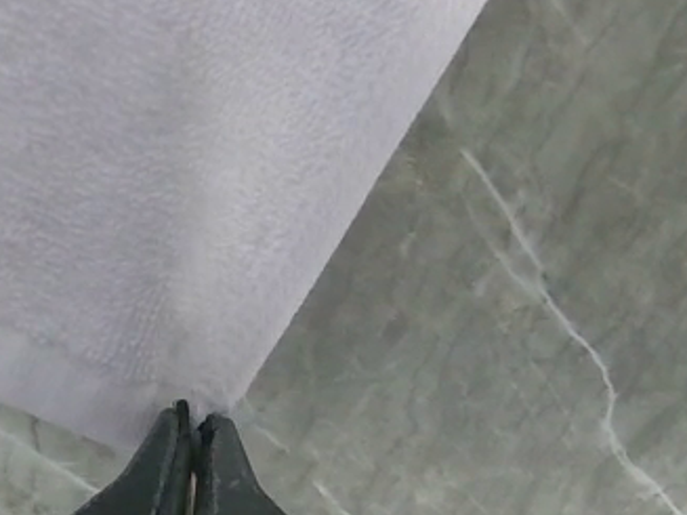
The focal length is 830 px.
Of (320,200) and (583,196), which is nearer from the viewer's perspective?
(320,200)

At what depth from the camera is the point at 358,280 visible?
165mm

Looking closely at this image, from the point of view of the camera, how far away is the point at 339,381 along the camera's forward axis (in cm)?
17.9

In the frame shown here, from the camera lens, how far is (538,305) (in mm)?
182

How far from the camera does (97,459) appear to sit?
172 millimetres

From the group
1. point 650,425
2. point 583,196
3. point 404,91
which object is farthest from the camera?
point 650,425

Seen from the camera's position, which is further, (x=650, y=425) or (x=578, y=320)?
(x=650, y=425)

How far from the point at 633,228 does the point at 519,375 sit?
0.134 feet

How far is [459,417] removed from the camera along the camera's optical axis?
195 millimetres

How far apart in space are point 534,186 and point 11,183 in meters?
0.096

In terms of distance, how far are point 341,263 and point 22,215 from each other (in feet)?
0.200

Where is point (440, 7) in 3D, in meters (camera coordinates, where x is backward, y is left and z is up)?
(-0.136, -0.015, 0.039)

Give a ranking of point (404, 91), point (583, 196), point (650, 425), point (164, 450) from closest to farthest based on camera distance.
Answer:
point (164, 450) < point (404, 91) < point (583, 196) < point (650, 425)

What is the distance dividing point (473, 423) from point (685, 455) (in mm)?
68

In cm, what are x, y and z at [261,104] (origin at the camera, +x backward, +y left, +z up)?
(-13.4, 1.3, 2.4)

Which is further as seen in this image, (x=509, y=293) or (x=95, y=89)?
(x=509, y=293)

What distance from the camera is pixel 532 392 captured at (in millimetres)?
197

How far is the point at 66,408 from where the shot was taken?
0.155 metres

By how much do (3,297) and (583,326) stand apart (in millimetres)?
124

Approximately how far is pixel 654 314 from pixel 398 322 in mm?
61

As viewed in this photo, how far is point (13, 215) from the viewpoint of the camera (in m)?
0.131

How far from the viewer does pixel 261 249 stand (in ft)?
0.486

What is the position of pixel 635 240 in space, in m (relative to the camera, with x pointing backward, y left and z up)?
(-0.179, -0.060, 0.003)
